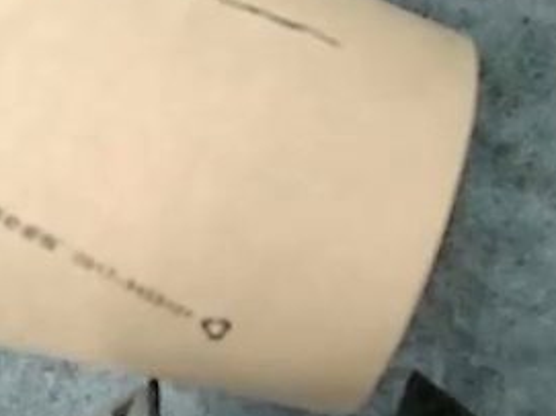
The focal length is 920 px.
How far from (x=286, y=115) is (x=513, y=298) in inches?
2.73

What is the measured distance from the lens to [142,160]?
0.311 ft

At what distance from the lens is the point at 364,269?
98 millimetres

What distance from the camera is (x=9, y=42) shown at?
0.093 m

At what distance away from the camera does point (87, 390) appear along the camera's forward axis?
0.154 meters

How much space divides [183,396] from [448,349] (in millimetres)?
45

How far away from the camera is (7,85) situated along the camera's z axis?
93 mm

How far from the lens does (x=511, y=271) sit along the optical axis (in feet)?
0.497

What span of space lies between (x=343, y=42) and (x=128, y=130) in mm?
26

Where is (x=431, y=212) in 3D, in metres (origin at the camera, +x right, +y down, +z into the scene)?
(0.016, 0.000, 0.099)

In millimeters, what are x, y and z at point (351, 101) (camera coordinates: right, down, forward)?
(8, -11, 100)

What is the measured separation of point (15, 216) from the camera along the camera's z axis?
0.094m

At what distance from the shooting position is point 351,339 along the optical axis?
0.101 m

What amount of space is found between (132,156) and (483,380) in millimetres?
81

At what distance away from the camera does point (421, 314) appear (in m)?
0.152

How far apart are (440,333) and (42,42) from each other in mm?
85

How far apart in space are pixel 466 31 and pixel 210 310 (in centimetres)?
7.9

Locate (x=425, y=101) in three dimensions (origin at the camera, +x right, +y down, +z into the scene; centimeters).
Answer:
(1.6, -1.2, 10.3)
